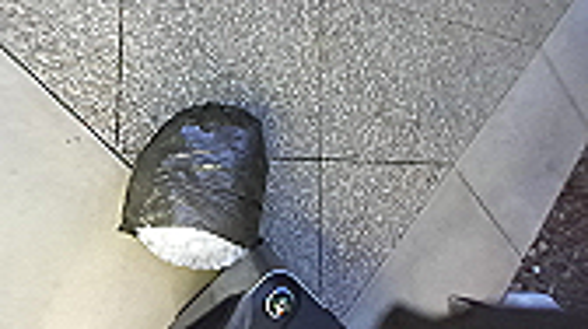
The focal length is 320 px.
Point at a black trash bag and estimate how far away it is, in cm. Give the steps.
Location: (197, 183)
Edges: (135, 171), (262, 196)
Size in pixels = sqrt((262 - 135)**2 + (196 - 171)**2) = 129 px
Actual size ~ 27.4 cm
Depth = focal length * actual size / size in pixels = 320 * 27.4 / 129 = 68.0 cm
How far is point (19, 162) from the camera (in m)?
0.740
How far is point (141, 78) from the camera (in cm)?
80.7
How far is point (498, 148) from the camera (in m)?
1.448
